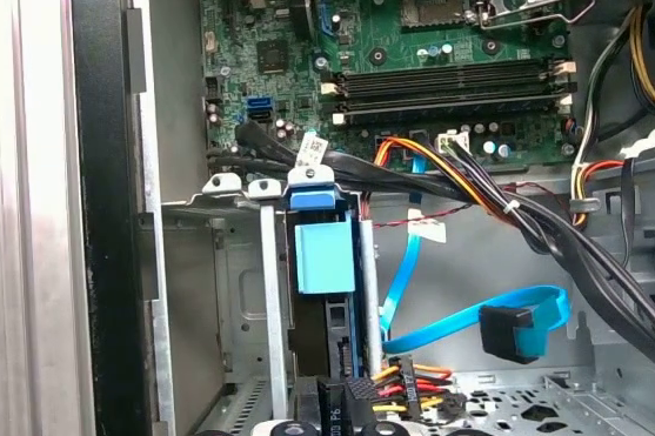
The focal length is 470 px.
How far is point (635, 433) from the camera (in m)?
0.231
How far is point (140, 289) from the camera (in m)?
0.166
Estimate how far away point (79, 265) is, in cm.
34.9
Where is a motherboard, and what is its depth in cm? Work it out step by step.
Pixel: (358, 38)
Edge pixels: (205, 51), (568, 51)
Size in pixels = 568 - 205 = 363 px
Real size ≈ 24.3 cm
Distance = focal length × real size / size in pixels = 470 × 24.3 / 363 = 31.5 cm
